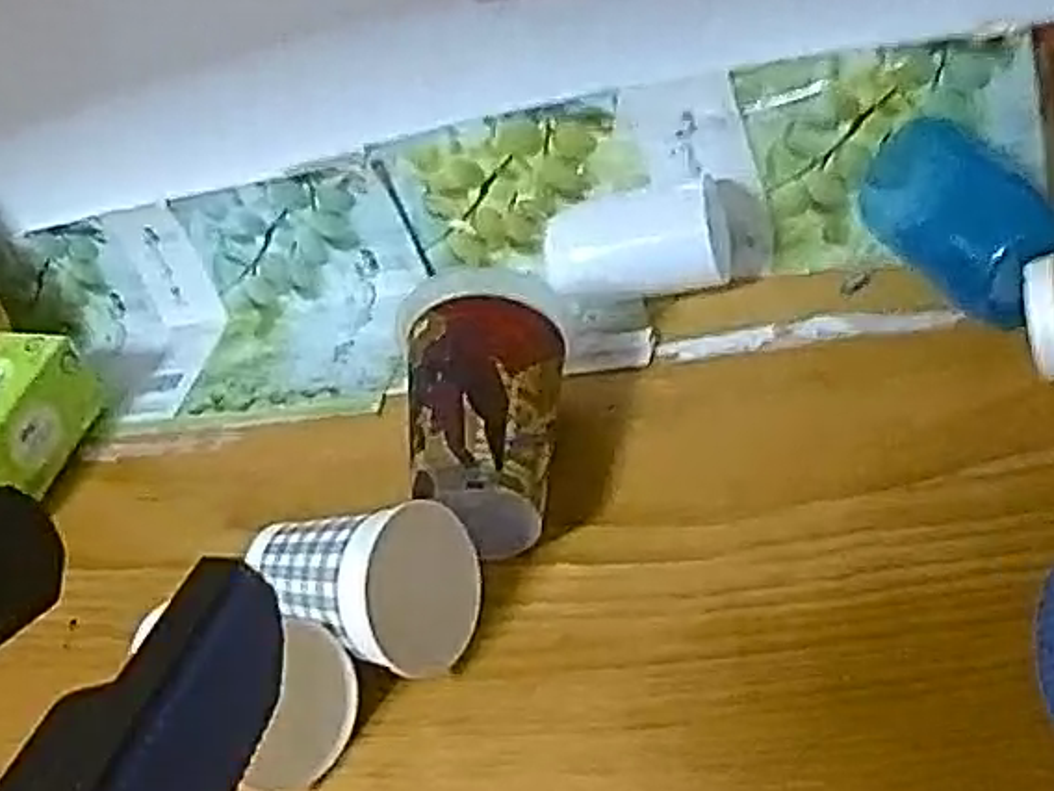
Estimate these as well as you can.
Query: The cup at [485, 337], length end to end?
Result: 0.131m
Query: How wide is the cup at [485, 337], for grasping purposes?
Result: 0.065m
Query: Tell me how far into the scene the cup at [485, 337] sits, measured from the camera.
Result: 0.504m
